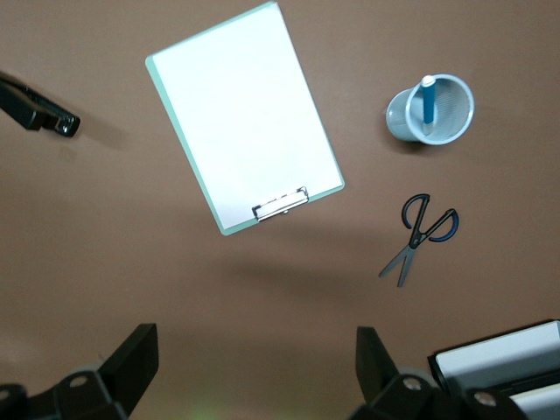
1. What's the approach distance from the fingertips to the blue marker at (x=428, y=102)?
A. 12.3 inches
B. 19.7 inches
A.
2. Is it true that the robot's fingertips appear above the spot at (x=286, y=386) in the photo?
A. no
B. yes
B.
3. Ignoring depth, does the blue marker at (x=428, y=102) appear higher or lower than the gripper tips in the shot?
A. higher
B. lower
A.
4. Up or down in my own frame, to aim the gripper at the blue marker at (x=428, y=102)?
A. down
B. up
B.
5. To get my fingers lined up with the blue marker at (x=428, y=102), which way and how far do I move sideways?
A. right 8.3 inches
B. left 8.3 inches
A.
